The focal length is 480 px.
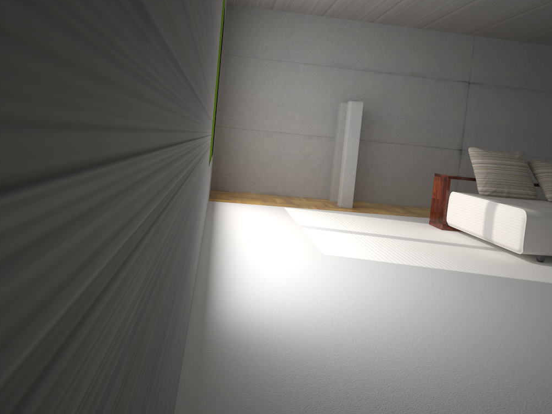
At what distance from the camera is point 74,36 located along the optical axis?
0.23 meters

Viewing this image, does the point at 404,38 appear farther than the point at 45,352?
Yes

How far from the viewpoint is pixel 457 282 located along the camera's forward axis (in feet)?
12.7

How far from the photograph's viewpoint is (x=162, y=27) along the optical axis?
1.74 ft

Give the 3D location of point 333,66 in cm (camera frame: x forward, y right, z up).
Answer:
(825, 100, 243)

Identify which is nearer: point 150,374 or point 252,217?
point 150,374

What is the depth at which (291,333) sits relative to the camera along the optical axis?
8.36ft

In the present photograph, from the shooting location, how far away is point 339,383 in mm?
2082

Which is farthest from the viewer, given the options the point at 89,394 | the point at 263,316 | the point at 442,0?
the point at 442,0

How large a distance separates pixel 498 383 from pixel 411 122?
22.6 feet

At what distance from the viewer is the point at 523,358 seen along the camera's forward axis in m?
2.52

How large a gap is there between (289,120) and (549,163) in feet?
13.1

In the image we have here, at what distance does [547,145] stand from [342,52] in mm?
4232

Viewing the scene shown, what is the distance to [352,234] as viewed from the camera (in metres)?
5.43

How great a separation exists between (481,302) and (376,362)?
144 cm

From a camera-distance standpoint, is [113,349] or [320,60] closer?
[113,349]

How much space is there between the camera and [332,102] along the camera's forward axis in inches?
328

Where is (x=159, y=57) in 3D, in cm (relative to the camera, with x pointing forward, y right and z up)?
(53, -13, 17)

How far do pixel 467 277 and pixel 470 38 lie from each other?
19.7 feet

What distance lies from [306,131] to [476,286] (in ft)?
16.6

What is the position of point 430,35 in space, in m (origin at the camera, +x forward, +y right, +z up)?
(8.36, 2.73, 3.03)

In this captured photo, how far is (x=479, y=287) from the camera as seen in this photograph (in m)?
3.77

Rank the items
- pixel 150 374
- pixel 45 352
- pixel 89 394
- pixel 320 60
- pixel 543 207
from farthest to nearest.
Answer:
pixel 320 60 → pixel 543 207 → pixel 150 374 → pixel 89 394 → pixel 45 352
